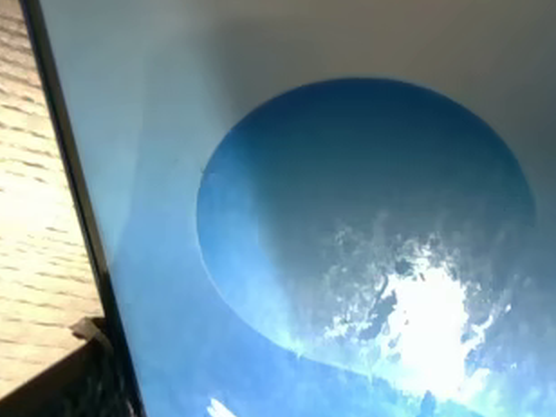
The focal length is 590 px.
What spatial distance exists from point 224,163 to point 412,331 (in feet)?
0.116

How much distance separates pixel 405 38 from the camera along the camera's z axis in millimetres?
65

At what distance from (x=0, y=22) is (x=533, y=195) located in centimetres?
11.7

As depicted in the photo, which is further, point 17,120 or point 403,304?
point 17,120

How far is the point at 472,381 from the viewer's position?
3.36 inches

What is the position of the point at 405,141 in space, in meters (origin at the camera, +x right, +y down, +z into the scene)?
(0.016, -0.008, 0.071)

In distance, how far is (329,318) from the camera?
0.084 meters

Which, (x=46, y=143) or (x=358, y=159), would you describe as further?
(x=46, y=143)

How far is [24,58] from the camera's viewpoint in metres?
0.139

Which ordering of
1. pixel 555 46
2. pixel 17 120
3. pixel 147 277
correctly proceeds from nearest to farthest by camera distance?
pixel 555 46, pixel 147 277, pixel 17 120

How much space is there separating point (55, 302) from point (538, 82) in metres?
0.156

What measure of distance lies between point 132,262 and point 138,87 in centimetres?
2.5

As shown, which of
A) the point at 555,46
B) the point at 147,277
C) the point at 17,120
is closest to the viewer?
the point at 555,46

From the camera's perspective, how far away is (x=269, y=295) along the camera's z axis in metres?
0.084

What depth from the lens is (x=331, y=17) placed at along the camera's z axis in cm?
6.6

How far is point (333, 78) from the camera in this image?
0.069 meters

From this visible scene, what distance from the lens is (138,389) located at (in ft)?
0.315

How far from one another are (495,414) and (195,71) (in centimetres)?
6.6

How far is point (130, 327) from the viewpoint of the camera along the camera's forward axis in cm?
9.1

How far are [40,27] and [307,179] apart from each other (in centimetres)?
3.6

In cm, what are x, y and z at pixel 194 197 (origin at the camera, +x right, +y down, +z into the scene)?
(-1.1, -0.2, 8.0)

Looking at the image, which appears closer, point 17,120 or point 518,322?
point 518,322

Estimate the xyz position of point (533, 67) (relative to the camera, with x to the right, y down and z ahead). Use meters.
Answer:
(0.030, -0.016, 0.064)
